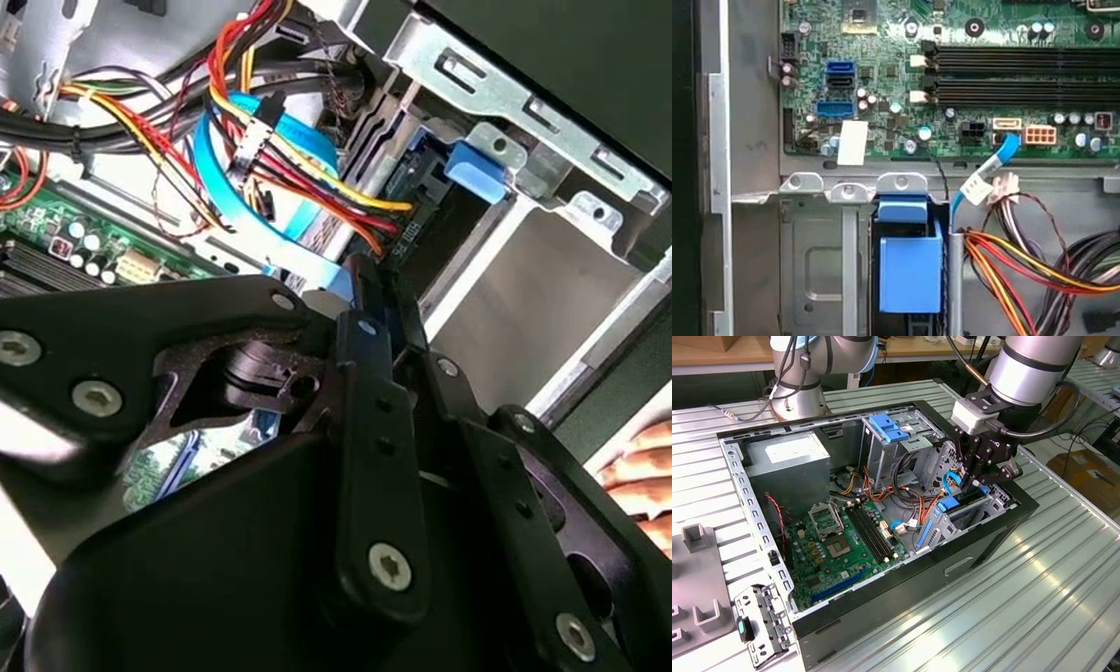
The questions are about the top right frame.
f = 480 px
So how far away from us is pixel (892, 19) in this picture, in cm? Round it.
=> 31 cm
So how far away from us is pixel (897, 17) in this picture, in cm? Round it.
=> 31 cm
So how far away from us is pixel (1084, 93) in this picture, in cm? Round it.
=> 30 cm
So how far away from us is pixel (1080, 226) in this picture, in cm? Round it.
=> 31 cm
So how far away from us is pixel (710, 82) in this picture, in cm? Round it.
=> 16 cm
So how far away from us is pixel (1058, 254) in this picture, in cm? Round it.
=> 31 cm
